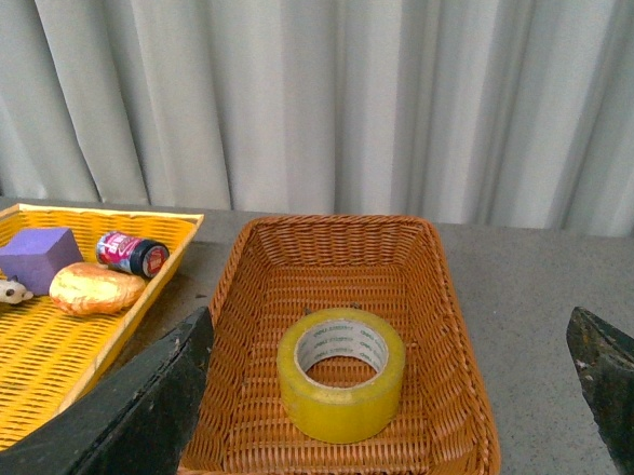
For the next grasp on the tape @ 335,415, shift left or shift right? -> left
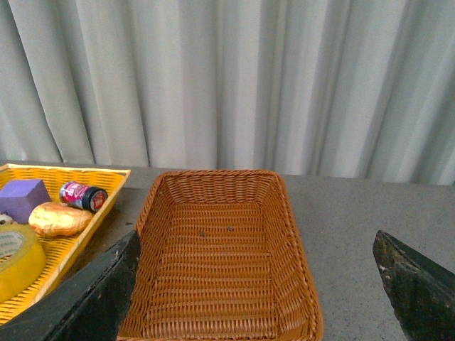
For the next grasp on the brown basket @ 223,271, shift left or shift right? -> left
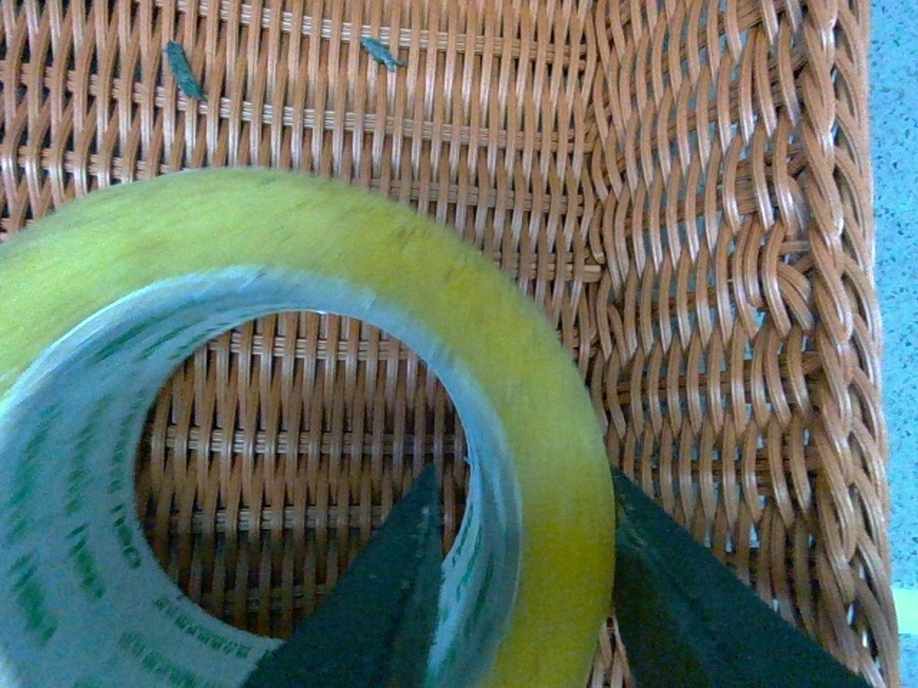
For the next grasp on the tape @ 145,268, shift left or shift right? -> left
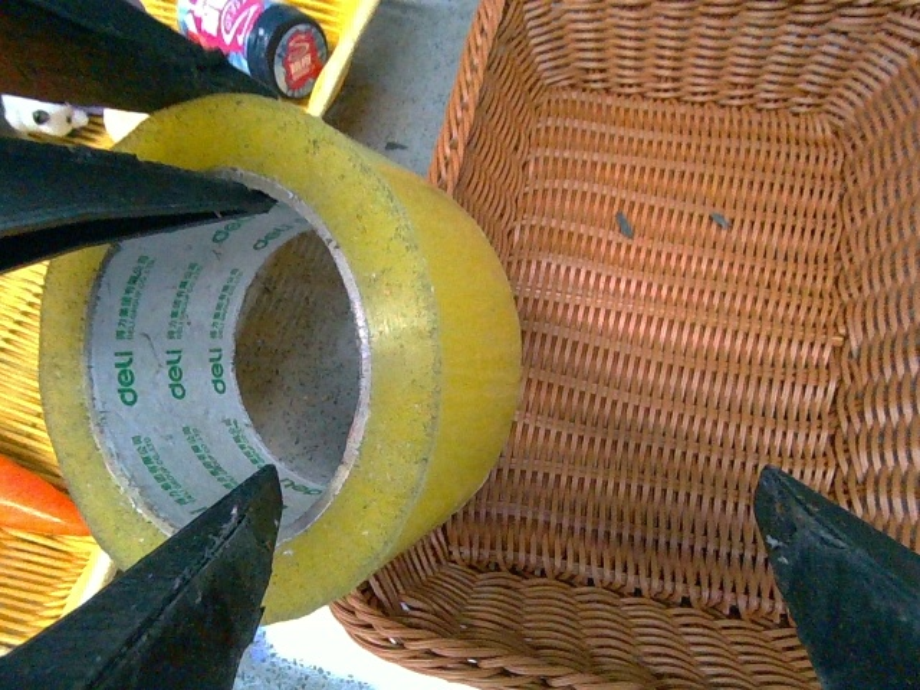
For the next grasp on the tape @ 331,337, shift left or shift right? -> left
